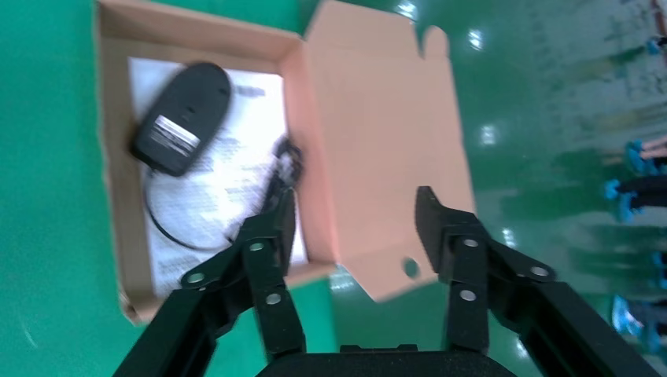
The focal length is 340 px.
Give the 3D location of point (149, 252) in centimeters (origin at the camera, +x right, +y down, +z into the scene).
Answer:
(-14.8, 4.8, 27.0)

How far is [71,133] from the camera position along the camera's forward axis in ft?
0.837

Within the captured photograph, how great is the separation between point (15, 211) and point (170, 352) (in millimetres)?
240

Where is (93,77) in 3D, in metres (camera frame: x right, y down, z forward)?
(-0.190, -0.091, 0.267)

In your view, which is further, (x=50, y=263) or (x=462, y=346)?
(x=50, y=263)

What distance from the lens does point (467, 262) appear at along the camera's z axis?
0.104m

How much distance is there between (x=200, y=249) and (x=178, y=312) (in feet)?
0.704

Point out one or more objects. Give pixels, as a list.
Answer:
- box (378, 157)

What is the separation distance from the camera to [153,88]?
28.2 centimetres

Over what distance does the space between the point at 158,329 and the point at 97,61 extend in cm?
26.5

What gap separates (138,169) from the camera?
0.273 m

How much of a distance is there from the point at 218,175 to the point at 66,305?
143 millimetres

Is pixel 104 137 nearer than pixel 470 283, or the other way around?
pixel 470 283

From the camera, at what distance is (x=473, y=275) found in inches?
3.87

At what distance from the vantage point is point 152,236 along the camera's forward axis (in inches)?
10.72

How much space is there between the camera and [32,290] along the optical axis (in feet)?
0.761

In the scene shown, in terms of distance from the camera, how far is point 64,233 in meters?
0.246

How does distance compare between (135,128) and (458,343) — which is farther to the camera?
(135,128)
